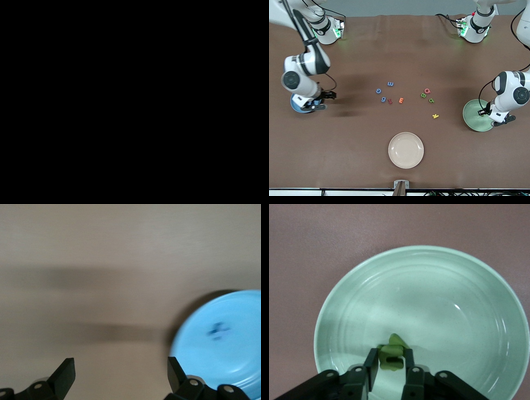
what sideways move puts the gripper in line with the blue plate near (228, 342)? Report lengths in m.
Right 0.169 m.
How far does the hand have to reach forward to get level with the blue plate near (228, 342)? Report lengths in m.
0.087 m.
